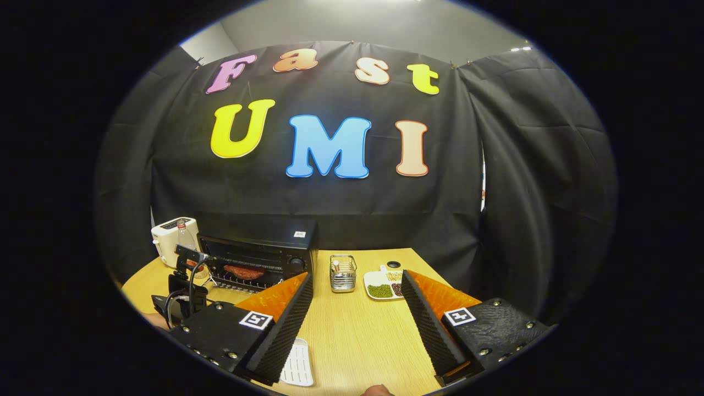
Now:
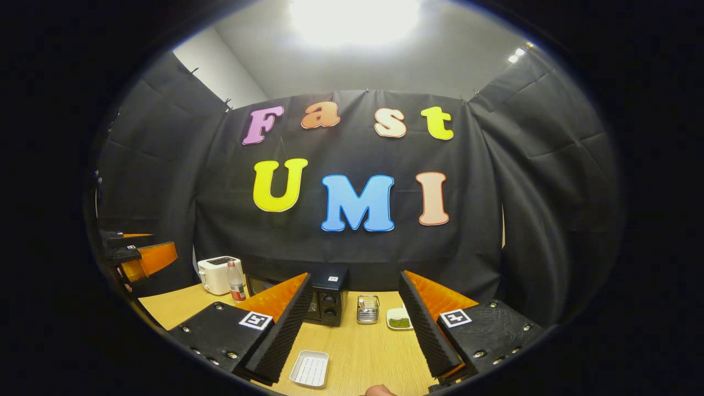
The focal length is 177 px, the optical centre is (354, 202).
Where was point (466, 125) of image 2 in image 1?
[453, 85]
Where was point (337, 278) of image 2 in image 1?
[305, 234]
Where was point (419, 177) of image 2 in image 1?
[399, 124]
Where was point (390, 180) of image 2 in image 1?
[367, 124]
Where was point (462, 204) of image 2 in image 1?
[442, 157]
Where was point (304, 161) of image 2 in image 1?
[271, 102]
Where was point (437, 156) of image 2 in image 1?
[420, 108]
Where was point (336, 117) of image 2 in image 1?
[314, 61]
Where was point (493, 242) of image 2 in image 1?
[472, 203]
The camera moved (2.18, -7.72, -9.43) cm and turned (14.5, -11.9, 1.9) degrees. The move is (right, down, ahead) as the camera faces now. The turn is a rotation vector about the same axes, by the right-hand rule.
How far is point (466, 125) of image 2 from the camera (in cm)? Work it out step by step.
Match in image 1: (453, 85)
Lens distortion: too large to triangulate
Estimated depth ≈ 84.8 cm
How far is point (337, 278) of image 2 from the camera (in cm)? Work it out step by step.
Match in image 1: (305, 234)
Lens distortion: too large to triangulate
Estimated depth ≈ 51.3 cm
